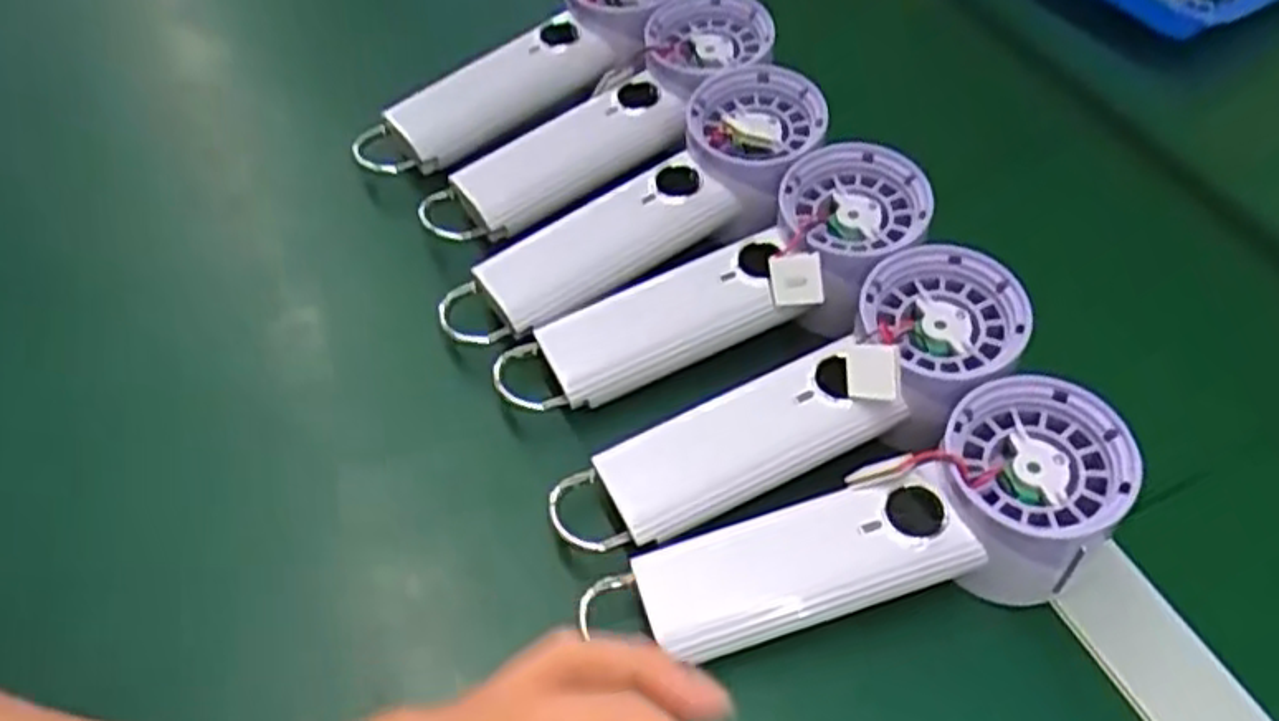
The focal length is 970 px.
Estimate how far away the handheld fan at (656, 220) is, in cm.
43.6
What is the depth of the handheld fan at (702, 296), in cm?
40.7
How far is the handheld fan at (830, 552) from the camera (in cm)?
34.3
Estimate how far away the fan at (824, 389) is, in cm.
36.3
